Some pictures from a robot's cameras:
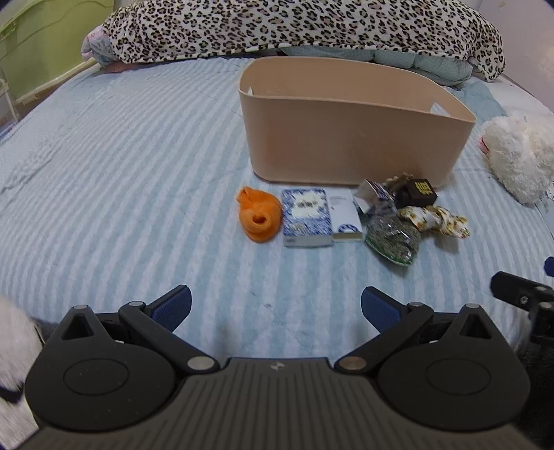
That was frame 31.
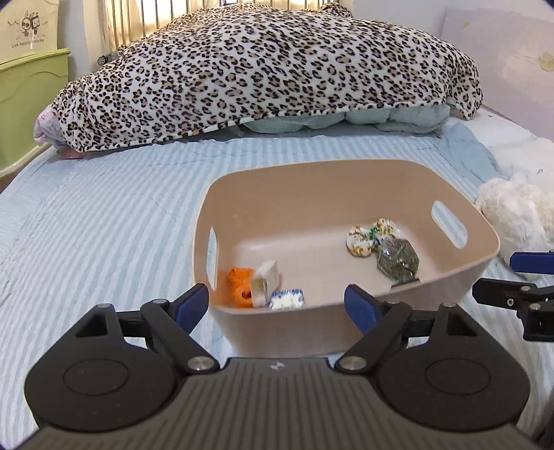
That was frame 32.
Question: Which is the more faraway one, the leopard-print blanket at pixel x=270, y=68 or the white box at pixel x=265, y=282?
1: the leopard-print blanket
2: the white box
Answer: 1

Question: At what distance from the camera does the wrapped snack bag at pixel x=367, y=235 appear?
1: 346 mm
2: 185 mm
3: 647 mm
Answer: 1

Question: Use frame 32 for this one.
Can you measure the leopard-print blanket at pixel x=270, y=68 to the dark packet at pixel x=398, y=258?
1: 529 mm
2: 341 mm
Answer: 1

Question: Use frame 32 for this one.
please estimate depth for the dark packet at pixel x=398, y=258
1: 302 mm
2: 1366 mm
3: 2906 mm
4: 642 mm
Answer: 1

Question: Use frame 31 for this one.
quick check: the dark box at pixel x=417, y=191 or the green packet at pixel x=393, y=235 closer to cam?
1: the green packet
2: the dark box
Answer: 1

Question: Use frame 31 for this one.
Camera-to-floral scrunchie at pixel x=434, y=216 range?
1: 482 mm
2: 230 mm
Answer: 2

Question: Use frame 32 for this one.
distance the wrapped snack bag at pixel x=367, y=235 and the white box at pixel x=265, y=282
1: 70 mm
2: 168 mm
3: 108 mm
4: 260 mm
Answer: 2

